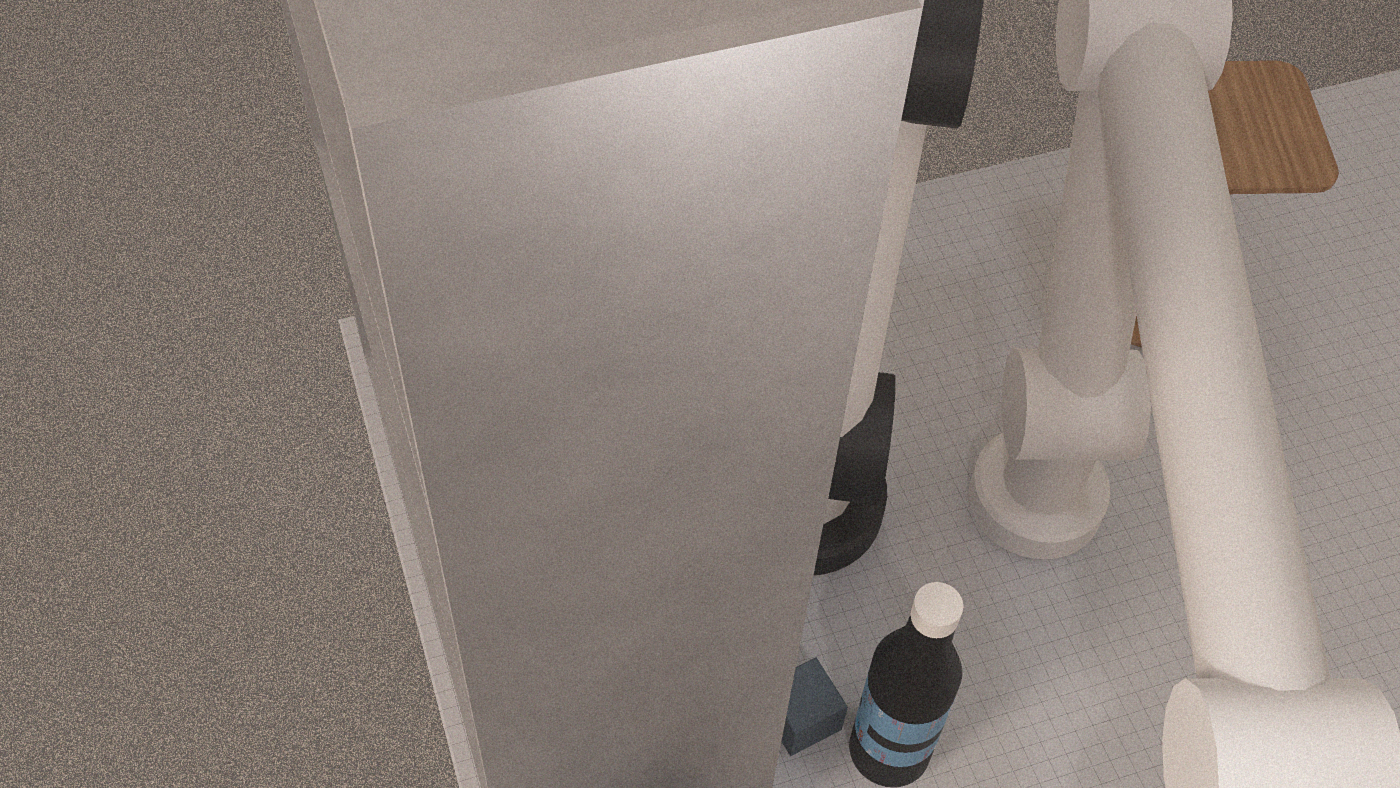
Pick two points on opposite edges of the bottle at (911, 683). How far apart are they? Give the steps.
Actual span ≈ 5.8 cm
Edge pixels: (868, 671), (954, 696)
Apparent span = √((954 − 868)² + (696 − 671)²) = 90 px
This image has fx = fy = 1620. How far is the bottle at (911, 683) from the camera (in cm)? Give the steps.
Distance from the camera = focal length × actual span ÷ apparent span = 1620 × 5.8 ÷ 90 = 104.4 cm
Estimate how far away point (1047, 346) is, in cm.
114.8
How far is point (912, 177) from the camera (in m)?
0.991
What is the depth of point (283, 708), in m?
2.174
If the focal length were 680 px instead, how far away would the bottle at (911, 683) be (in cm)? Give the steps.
Distance from the camera = focal length × actual span ÷ apparent span = 680 × 5.8 ÷ 90 = 43.8 cm
